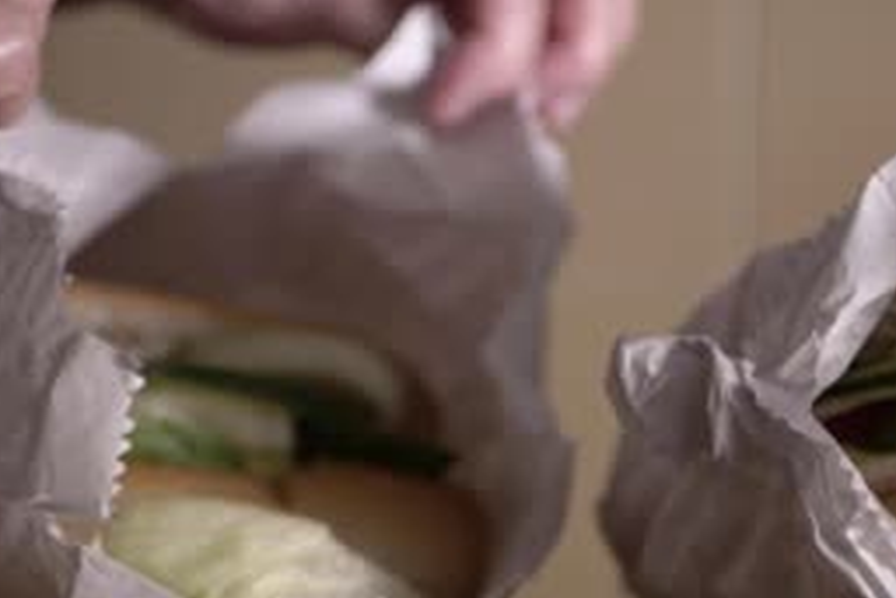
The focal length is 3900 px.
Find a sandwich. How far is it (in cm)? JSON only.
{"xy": [281, 466], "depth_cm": 88.8}
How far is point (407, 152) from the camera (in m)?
0.96
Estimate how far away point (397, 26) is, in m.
0.97
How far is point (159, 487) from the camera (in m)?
0.84
